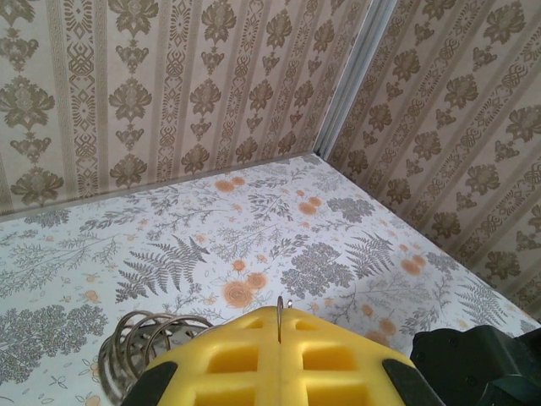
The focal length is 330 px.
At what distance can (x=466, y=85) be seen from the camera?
2.276 ft

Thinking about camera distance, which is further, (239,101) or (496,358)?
(239,101)

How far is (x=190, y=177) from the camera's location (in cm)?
69.2

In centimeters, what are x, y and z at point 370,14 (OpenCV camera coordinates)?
(23.1, -44.9, 77.6)

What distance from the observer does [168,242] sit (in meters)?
0.528

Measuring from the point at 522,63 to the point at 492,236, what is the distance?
1.162 ft

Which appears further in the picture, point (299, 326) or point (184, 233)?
point (184, 233)

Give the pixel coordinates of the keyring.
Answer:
(280, 309)

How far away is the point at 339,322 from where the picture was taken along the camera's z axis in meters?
0.500

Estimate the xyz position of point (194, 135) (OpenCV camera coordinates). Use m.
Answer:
(-0.157, -0.136, 0.659)

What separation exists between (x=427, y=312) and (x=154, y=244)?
1.562 feet

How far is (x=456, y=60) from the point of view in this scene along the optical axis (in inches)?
27.39

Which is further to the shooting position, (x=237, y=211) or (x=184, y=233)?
(x=237, y=211)

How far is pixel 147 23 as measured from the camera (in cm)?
47.3

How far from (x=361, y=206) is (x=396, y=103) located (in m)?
0.274

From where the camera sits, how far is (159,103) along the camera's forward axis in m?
0.563

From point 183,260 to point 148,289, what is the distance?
7.2 cm

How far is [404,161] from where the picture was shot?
2.726 ft
